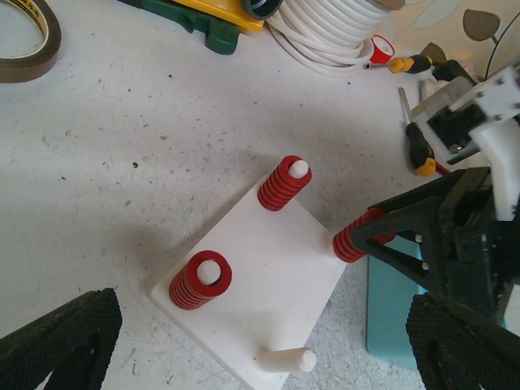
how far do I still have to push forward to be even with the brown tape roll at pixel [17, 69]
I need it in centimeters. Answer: 19.7 centimeters
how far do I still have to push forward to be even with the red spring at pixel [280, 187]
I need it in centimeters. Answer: 17.8 centimeters
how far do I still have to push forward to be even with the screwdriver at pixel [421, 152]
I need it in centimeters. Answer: 37.3 centimeters
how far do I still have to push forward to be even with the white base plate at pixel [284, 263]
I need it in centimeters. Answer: 16.3 centimeters
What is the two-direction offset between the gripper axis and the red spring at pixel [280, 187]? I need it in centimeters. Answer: 1.1 centimeters right, then 3.7 centimeters down
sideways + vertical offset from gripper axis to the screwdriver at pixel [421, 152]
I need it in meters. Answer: 0.222 meters right, then 0.065 meters down
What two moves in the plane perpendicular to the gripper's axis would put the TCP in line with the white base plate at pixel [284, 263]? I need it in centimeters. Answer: 1.5 centimeters right, then 10.5 centimeters down
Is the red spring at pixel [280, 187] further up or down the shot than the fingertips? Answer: up
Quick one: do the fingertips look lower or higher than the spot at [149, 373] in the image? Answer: higher
